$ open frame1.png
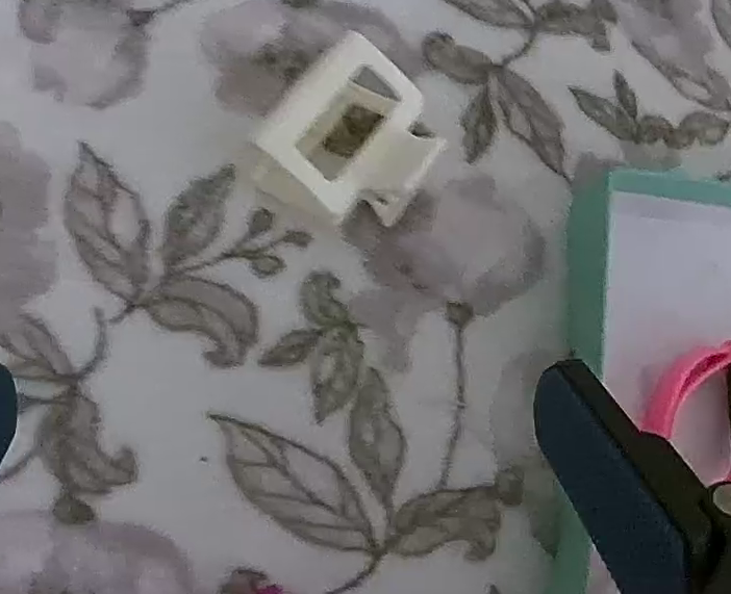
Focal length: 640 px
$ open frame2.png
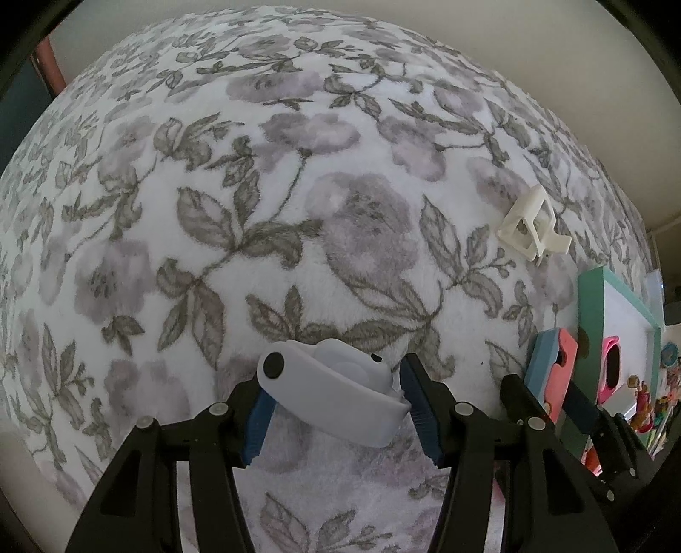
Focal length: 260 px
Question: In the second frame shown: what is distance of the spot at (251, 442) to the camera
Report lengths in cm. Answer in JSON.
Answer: {"estimate_cm": 6.8}

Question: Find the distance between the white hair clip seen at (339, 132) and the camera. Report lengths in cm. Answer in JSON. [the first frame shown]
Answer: {"estimate_cm": 19.5}

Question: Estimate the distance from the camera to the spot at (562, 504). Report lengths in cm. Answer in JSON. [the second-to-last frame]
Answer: {"estimate_cm": 19.8}

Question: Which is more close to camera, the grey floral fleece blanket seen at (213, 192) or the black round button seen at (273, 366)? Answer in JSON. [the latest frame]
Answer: {"estimate": "black round button"}

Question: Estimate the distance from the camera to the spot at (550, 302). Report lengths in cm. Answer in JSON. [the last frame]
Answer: {"estimate_cm": 15.2}

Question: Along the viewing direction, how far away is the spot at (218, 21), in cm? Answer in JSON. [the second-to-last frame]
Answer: {"estimate_cm": 21.3}

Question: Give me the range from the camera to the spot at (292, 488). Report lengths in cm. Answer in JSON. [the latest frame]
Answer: {"estimate_cm": 10.3}

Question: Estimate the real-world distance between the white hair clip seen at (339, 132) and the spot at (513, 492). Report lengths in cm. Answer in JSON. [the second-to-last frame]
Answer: {"estimate_cm": 12.8}

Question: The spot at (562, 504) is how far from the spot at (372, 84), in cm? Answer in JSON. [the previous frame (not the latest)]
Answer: {"estimate_cm": 14.9}

